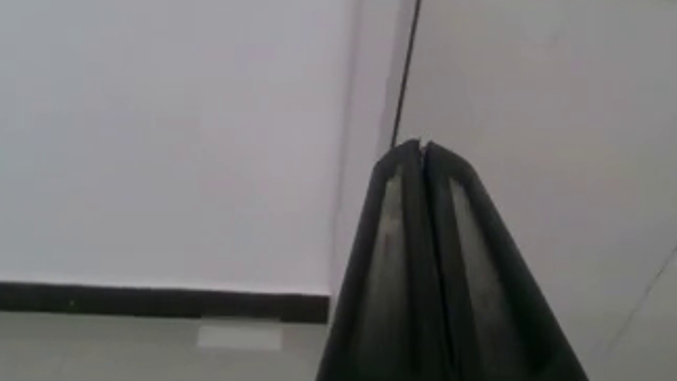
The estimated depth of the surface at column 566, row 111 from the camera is 38.5 cm.
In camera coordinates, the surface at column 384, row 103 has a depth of 37.5 cm.
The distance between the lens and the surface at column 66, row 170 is 74.4 cm.
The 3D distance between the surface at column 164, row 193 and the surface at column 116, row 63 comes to 17.1 cm.
